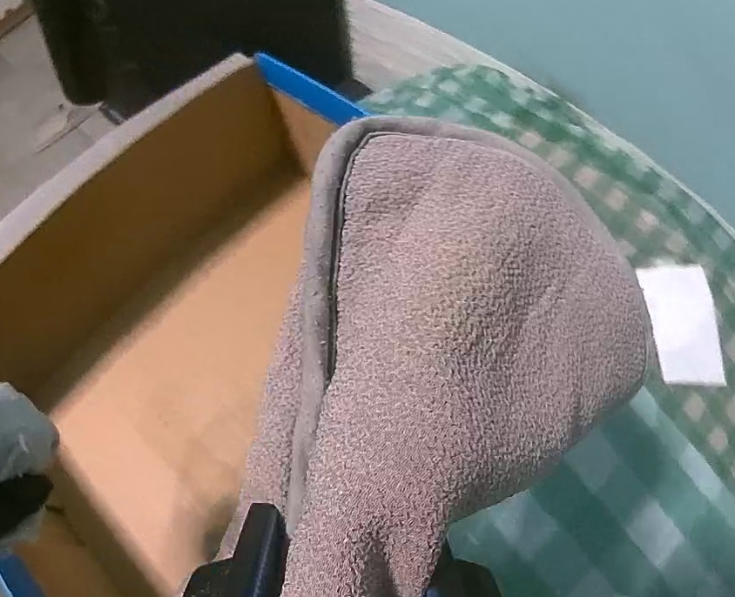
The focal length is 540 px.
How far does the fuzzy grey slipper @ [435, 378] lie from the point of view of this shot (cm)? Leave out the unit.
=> 10.1
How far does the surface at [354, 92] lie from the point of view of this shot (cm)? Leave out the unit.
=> 122.1
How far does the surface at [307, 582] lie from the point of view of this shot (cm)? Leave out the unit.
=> 8.2
